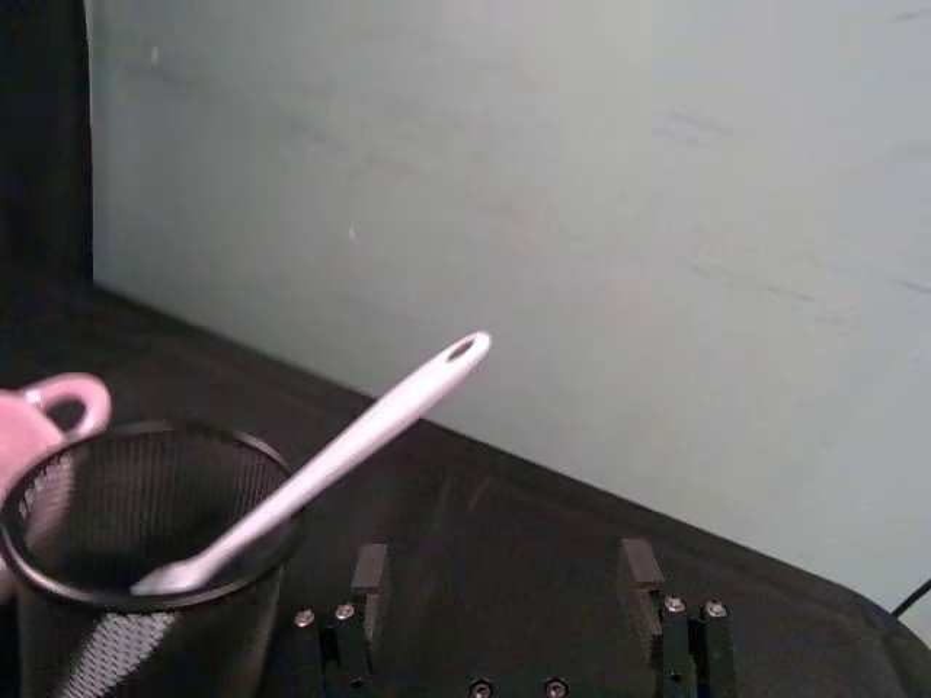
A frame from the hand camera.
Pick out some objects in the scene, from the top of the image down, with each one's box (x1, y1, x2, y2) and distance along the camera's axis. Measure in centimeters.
1. white plastic spoon: [58, 332, 492, 698], 16.0 cm
2. black mesh cup: [0, 425, 298, 698], 21.4 cm

